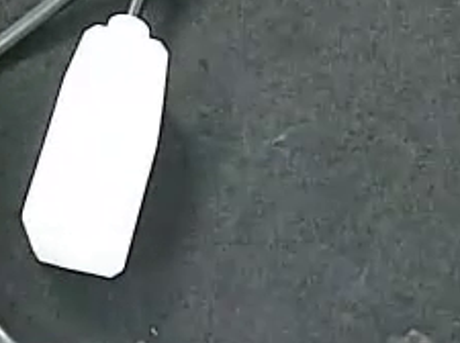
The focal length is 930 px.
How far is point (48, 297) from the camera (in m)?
0.209
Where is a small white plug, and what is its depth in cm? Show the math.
Pixel: (103, 133)
Opposite edges: (65, 268), (133, 18)
Span in pixels = √((133 − 65)² + (268 − 18)²) = 259 px
Real span ≈ 5.8 cm
Depth = focal length × real span / span in pixels = 930 × 5.8 / 259 = 20.8 cm
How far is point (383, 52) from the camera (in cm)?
23.0
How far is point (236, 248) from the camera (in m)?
0.216
